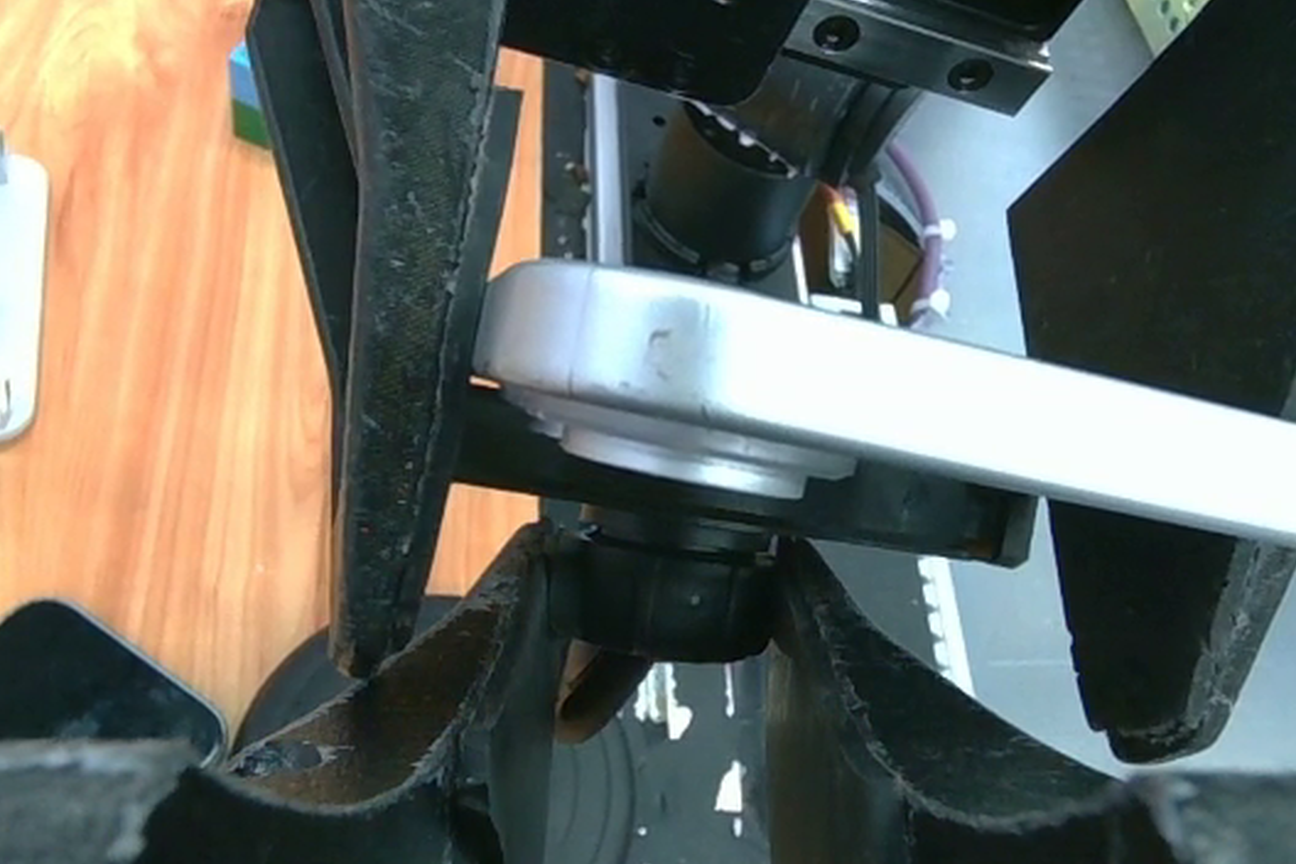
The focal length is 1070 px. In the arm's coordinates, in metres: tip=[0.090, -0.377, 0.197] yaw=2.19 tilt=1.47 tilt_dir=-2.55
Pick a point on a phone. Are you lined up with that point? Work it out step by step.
Phone: at (55, 678)
Spot straight below the gripper: (510, 838)
Gap right in the picture ≈ -0.128 m
Gap up in the picture ≈ 0.031 m
Picture right, in the arm's axes = (cos(yaw), sin(yaw)) = (cos(2.19), sin(2.19)) = (-0.580, 0.814)
Picture up, in the arm's axes = (-sin(yaw), cos(yaw)) = (-0.814, -0.580)
Move = gap right × picture right + gap up × picture up = -0.128 × (-0.580, 0.814) + 0.031 × (-0.814, -0.580) = (0.049, -0.122) m
Goal = tip + move = (0.090, -0.377) + (0.049, -0.122) = (0.139, -0.499) m
Length of the move = √(0.049² + (-0.122)²) = 0.131 m
Lined up (within 0.02 m)? 0.131 ≥ 0.02, so no
